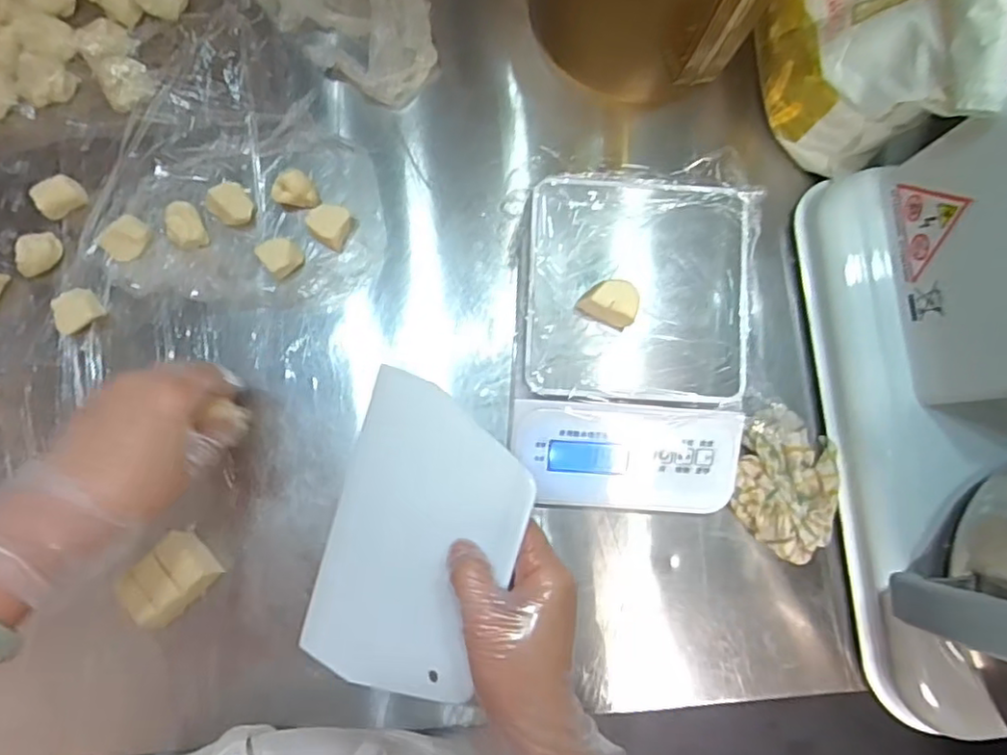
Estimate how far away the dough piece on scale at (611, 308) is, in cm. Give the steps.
Opposite edges: (579, 298), (634, 320)
True size ≈ 3.9 cm
Size in the image = √((634 - 579)² + (320 - 298)²) = 59 px
Focal length ≈ 640 px
Depth = focal length × true size / size in the image = 640 × 3.9 / 59 = 42.3 cm
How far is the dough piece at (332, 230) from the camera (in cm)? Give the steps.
Opposite edges: (307, 213), (349, 234)
True size ≈ 3.5 cm
Size in the image = √((349 - 307)² + (234 - 213)²) = 47 px
Depth = focal length × true size / size in the image = 640 × 3.5 / 47 = 47.7 cm
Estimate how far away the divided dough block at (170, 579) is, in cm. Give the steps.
Opposite edges: (128, 615), (207, 545)
True size ≈ 7.2 cm
Size in the image = √((207 - 128)² + (615 - 545)²) = 106 px
Depth = focal length × true size / size in the image = 640 × 7.2 / 106 = 43.5 cm
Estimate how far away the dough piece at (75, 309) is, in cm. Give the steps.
Opposite edges: (54, 322), (97, 296)
True size ≈ 3.6 cm
Size in the image = √((97 - 54)² + (322 - 296)²) = 50 px
Depth = focal length × true size / size in the image = 640 × 3.6 / 50 = 46.1 cm
